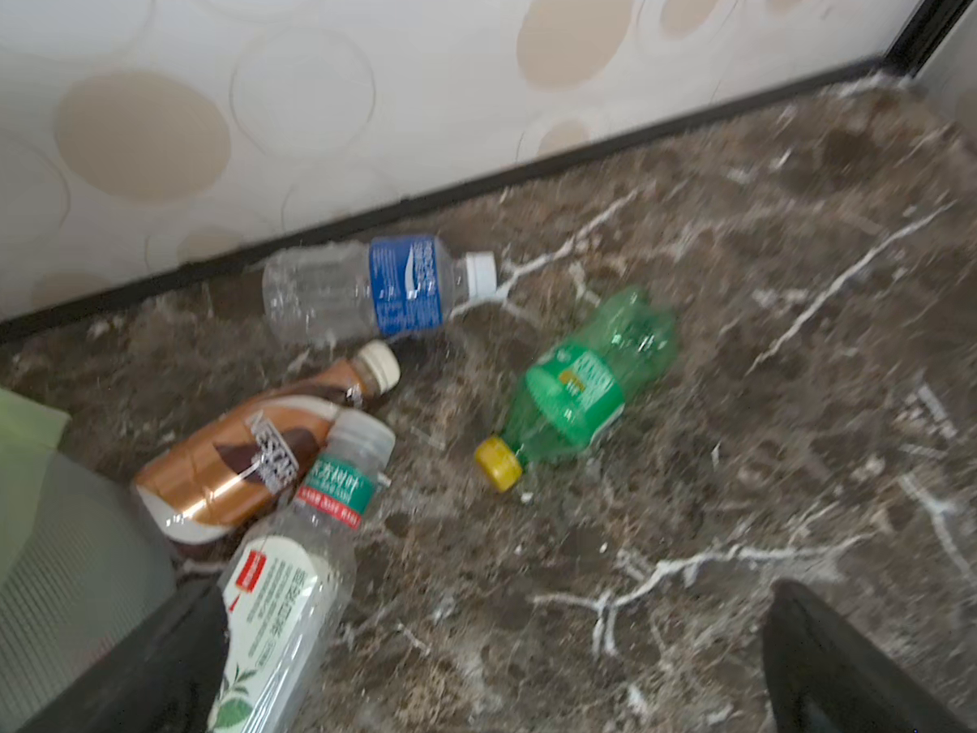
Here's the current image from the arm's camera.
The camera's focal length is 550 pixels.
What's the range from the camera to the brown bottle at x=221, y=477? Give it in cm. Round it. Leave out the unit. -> 31
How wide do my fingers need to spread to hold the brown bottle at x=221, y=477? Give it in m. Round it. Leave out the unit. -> 0.05
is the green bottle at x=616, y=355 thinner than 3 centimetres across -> no
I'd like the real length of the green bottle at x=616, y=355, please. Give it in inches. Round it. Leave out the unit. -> 6
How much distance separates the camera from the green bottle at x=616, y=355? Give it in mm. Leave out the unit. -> 352
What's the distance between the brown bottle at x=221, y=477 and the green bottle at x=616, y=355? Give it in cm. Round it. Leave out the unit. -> 25
